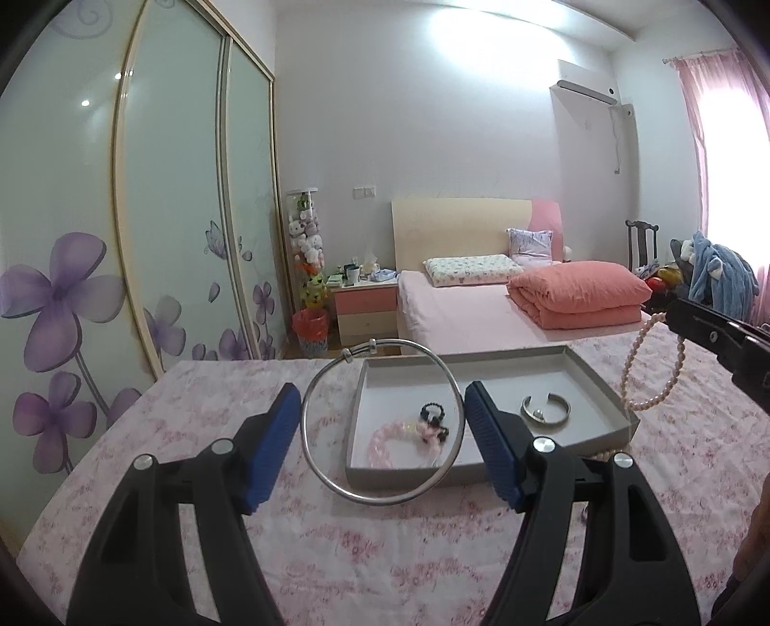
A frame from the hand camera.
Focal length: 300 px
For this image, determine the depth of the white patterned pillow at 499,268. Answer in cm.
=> 190.4 cm
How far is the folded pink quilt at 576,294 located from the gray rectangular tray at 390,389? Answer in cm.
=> 113.7 cm
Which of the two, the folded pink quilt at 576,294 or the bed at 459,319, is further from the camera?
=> the bed
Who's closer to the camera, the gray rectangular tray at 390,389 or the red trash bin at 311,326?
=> the gray rectangular tray
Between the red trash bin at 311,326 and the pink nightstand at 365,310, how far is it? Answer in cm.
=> 40.1 cm
